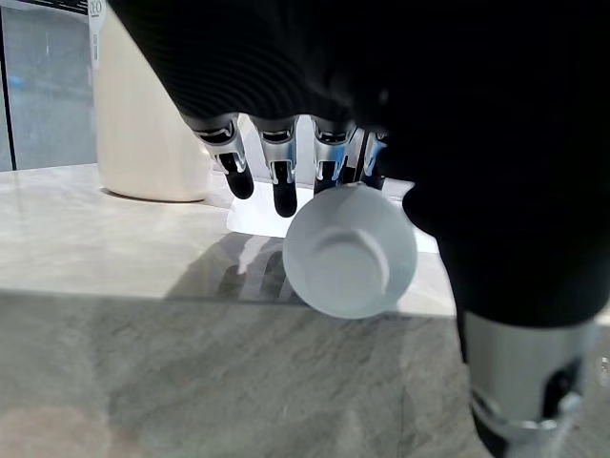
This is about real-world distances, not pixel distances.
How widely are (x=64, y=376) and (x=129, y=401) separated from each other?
3.3 centimetres

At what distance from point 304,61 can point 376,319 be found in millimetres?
128

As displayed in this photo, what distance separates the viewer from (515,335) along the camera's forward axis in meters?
0.068

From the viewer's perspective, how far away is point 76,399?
154 mm

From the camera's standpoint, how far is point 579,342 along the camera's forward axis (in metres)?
0.066

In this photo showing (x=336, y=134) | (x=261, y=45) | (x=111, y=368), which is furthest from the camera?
(x=111, y=368)

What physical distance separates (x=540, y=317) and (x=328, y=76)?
2.59 inches

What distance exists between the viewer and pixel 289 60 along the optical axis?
66 millimetres

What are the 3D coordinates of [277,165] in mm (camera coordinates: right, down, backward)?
(-16, -39, -141)

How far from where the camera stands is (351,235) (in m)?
0.118

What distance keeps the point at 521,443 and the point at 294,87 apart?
113 mm

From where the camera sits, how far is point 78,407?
0.156 meters

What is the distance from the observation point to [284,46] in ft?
0.202

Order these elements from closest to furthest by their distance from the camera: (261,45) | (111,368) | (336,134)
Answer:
1. (261,45)
2. (336,134)
3. (111,368)

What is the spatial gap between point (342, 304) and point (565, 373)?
0.073 metres

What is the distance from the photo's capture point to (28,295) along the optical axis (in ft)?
0.432

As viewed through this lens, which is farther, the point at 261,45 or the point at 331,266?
the point at 331,266

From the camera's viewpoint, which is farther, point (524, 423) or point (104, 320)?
point (104, 320)

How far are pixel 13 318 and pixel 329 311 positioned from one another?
14.3 centimetres

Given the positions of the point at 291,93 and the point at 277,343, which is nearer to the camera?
the point at 291,93

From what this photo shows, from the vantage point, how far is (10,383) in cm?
14.6

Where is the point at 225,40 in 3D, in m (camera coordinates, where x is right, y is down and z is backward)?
(-0.018, -0.043, -0.062)

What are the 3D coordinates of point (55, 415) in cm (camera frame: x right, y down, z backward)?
(-13.3, 8.8, -15.5)
